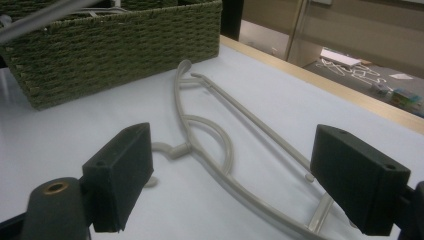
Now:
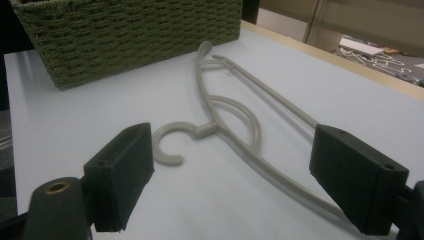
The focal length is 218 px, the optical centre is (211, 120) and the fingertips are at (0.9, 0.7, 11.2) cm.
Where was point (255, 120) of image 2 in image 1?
[228, 140]
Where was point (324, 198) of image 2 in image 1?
[288, 217]
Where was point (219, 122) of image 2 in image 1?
[193, 142]
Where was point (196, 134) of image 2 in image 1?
[171, 154]
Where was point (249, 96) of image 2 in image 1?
[224, 115]
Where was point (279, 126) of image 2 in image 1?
[251, 146]
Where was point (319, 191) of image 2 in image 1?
[284, 210]
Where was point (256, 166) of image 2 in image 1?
[228, 187]
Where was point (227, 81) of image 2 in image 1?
[204, 100]
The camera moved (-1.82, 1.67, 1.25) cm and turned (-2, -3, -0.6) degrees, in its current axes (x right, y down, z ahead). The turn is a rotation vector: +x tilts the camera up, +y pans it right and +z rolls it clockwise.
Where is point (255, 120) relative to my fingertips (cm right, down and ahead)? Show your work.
In image 1: (228, 140)
Lens distortion: small
With the camera's turn undone = (228, 140) rotated by (2, 3, 0.6) degrees = (239, 133)
Disparity in x = 239 - 255 = -16 px
Pixels from centre = 239 - 211 = 28 px
Depth = (focal length * move right - pixels from centre * move ahead) / disparity = (218 * (-1.82) - 28 * 1.25) / (-16) = (-396.76 - 35) / (-16) = -431.76 / (-16) = 27.0 cm
Right of the camera = (x - centre x) * depth / focal length = (255 - 211) * 27.0 / 218 = 5.4 cm
Down from the camera = (y - centre y) * depth / focal length = (120 - 120) * 27.0 / 218 = 0.0 cm
Offset = (right, down, depth) - fingertips = (5.4, 0.0, 27.0) - (0.9, 0.7, 11.2) = (4.5, -0.7, 15.8) cm
Between the fingers? no
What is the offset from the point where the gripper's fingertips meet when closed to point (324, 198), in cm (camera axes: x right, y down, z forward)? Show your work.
In image 1: (288, 217)
Lens distortion: small
With the camera's turn undone = (288, 217) rotated by (2, 3, 0.6) degrees = (299, 211)
Disparity in x = 299 - 324 = -25 px
Pixels from centre = 299 - 211 = 88 px
Depth = (focal length * move right - pixels from centre * move ahead) / disparity = (218 * (-1.82) - 88 * 1.25) / (-25) = (-396.76 - 110) / (-25) = -506.76 / (-25) = 20.3 cm
Right of the camera ~ 10.6 cm
Down from the camera ~ 7.4 cm
Offset = (right, down, depth) - fingertips = (10.6, 7.4, 20.3) - (0.9, 0.7, 11.2) = (9.7, 6.7, 9.1) cm
Between the fingers? no
